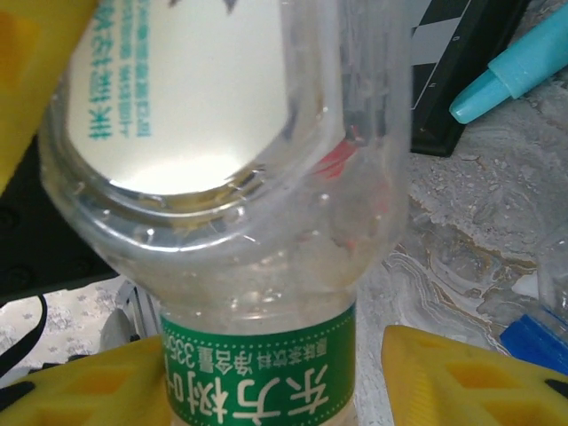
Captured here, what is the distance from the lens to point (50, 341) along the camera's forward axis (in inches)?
24.72

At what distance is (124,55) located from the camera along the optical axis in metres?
0.05

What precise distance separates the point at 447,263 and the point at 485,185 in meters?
0.06

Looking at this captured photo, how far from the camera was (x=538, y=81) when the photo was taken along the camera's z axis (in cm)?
22.6

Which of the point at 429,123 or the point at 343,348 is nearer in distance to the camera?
the point at 343,348

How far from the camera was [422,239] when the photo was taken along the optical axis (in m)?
0.26

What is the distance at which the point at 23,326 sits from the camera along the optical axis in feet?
1.94

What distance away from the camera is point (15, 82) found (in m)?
0.04

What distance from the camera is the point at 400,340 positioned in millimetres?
81

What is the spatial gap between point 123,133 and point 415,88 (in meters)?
0.26

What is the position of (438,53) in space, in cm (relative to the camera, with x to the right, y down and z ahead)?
(11.8, -12.2, 26.3)

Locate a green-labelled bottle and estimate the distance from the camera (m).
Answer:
(223, 223), 0.053 m

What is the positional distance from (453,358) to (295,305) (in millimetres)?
37

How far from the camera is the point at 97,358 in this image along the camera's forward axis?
73mm

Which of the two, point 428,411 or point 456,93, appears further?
point 456,93

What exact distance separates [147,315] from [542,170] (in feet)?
1.86

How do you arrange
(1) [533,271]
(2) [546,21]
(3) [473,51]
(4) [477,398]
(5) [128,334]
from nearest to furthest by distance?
1. (4) [477,398]
2. (1) [533,271]
3. (2) [546,21]
4. (3) [473,51]
5. (5) [128,334]

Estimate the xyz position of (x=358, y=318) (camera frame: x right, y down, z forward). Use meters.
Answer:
(0.057, 0.082, 0.272)
